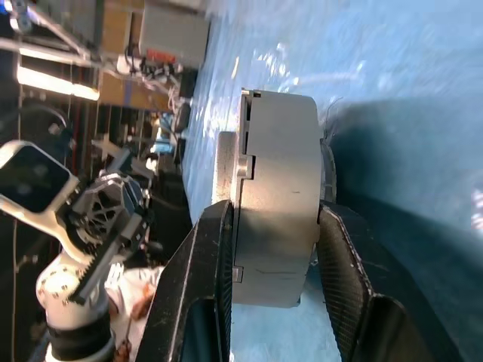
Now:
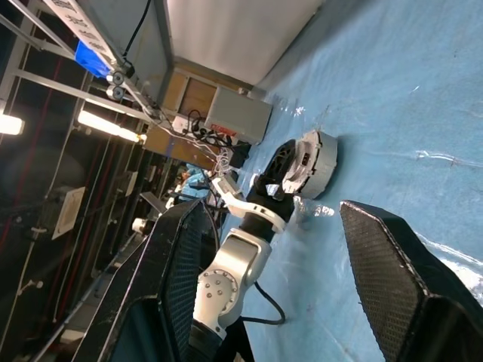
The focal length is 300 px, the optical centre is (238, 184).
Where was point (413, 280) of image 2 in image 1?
on the gripper
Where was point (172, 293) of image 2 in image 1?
on the gripper
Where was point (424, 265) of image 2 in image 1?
on the gripper
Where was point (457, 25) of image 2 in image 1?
out of view
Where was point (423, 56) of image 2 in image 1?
out of view
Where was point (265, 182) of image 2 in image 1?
moved
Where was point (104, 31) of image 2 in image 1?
out of view
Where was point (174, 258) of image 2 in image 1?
on the gripper
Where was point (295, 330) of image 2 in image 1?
hidden
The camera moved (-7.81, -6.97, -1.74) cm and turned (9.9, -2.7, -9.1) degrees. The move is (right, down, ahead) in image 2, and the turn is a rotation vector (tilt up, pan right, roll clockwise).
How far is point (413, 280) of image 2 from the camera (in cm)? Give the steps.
In image 1: it moves with the camera, so can't triangulate
Depth ≈ 6.3 cm
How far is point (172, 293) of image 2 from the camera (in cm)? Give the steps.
In image 1: it moves with the camera, so can't triangulate
Depth ≈ 6.4 cm
